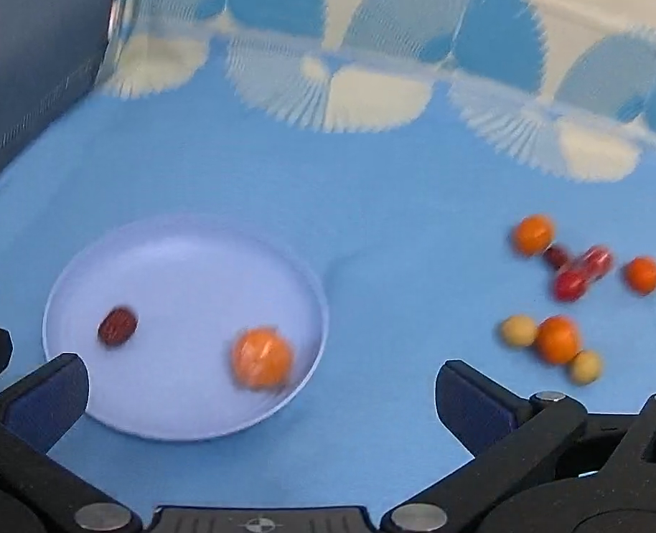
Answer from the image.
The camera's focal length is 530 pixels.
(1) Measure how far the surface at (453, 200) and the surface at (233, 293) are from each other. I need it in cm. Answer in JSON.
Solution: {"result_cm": 25.4}
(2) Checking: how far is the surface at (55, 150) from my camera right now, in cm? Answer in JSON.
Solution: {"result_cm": 50.9}
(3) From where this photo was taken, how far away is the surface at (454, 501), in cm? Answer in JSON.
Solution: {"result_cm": 6.5}
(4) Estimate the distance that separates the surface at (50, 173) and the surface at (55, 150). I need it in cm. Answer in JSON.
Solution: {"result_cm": 4.0}
